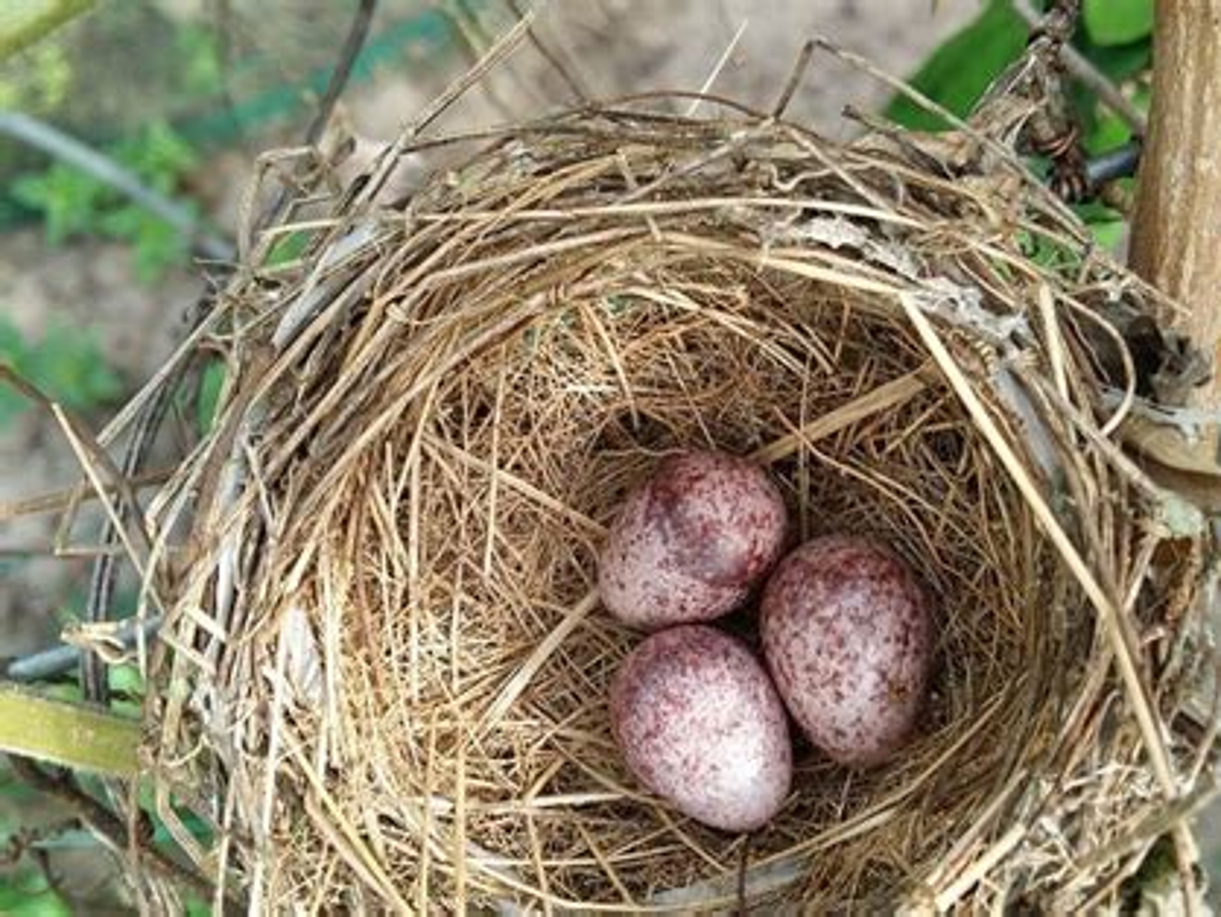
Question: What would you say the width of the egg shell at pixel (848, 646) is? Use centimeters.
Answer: 1.7 centimeters.

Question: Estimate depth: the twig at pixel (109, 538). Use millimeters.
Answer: 296 millimeters.

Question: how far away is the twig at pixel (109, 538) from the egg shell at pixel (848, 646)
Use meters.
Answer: 0.077 meters.

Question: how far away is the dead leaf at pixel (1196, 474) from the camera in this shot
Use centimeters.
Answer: 25.4 centimeters.

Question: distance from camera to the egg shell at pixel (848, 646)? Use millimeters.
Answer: 303 millimeters.

